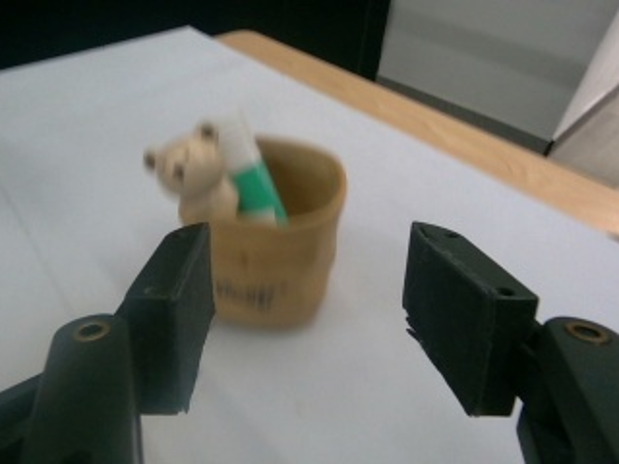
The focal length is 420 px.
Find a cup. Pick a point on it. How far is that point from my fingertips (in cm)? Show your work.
Where the fingertips would meet: at (304, 264), depth ≈ 11.2 cm
Cup: at (279, 261), depth ≈ 18.1 cm
Ahead = object depth - fingertip depth = 18.1 - 11.2 = 6.9 cm
Right of the fingertips ≈ -0.5 cm
Down from the fingertips ≈ 0.4 cm
Straight-line distance = √(ahead² + right² + down²) = √(6.9² + (-0.5)² + 0.4²) = 6.9 cm
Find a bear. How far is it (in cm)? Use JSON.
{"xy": [186, 169], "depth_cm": 16.4}
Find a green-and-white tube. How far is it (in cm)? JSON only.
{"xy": [248, 174], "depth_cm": 18.3}
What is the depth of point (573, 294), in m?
0.24
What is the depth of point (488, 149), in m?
0.39
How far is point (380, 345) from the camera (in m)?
0.21
